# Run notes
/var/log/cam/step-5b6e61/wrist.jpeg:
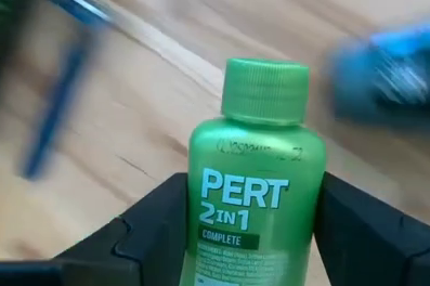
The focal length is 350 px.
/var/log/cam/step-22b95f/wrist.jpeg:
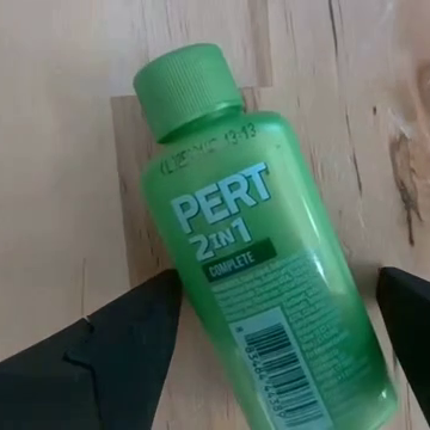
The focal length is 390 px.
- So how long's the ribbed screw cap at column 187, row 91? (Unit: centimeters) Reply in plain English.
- Around 2.1 centimeters, longest side.
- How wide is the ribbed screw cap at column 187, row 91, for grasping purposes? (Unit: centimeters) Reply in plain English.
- I'd put it at 1.5 centimeters.
